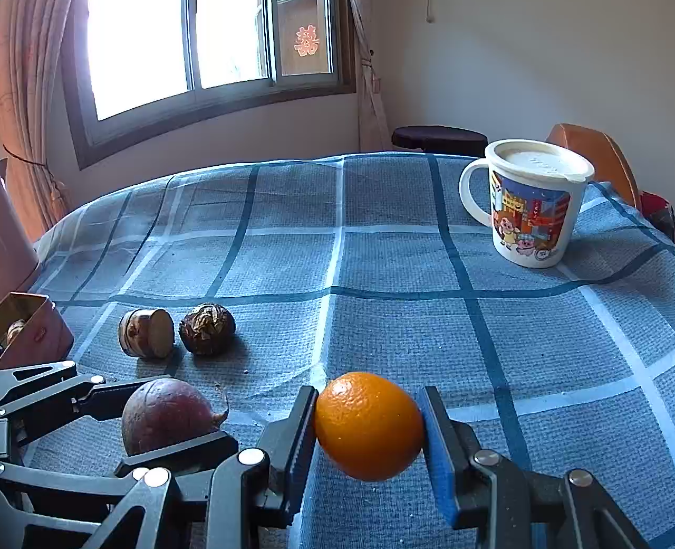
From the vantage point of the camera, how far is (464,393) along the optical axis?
0.16 meters

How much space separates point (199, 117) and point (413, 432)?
153.5 centimetres

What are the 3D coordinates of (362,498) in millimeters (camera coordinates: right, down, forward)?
(9, 96, 116)

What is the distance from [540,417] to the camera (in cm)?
13.5

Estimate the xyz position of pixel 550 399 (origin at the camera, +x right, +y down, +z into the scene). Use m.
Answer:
(0.119, 0.068, 0.143)

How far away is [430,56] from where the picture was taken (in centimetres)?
189.4

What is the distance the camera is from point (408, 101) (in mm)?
2171

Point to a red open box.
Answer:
(22,330)

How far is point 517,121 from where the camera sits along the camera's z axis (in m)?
1.79

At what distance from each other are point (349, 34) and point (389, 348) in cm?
235.9

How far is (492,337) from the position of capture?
0.623 ft

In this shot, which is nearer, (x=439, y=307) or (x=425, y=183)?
(x=439, y=307)

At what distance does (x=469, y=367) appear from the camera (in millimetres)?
172

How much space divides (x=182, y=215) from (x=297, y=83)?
1.76 metres

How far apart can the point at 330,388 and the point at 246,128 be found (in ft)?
5.42

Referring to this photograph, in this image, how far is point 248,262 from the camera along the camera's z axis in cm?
29.2

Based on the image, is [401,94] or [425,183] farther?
[401,94]

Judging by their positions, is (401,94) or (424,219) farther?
(401,94)
